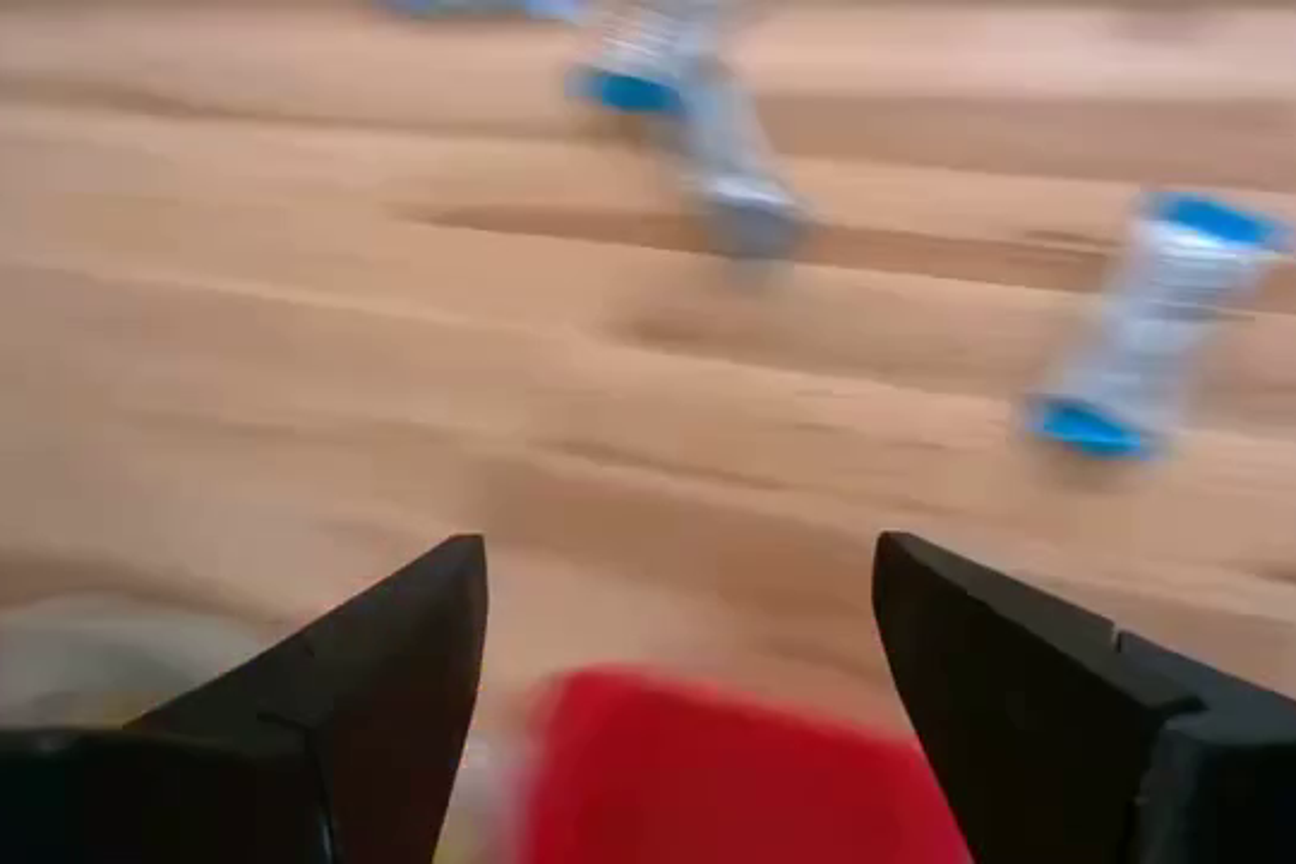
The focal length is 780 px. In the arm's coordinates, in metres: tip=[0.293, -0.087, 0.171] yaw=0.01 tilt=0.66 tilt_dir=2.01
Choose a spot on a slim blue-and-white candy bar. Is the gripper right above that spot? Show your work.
Slim blue-and-white candy bar: at (1203, 253)
Spot straight below the gripper: (800, 594)
Gap right in the image ≈ 0.142 m
Gap up in the image ≈ 0.116 m
Image right, in the arm's axes = (cos(yaw), sin(yaw)) = (cos(0.01), sin(0.01)) = (1.000, 0.010)
Image up, in the arm's axes = (-sin(yaw), cos(yaw)) = (-0.010, 1.000)
Move = gap right × image right + gap up × image up = 0.142 × (1.000, 0.010) + 0.116 × (-0.010, 1.000) = (0.141, 0.117) m
Target = tip + move = (0.293, -0.087) + (0.141, 0.117) = (0.434, 0.030) m
Length of the move = √(0.141² + 0.117²) = 0.183 m
Lined up (within 0.02 m)? 0.183 ≥ 0.02, so no
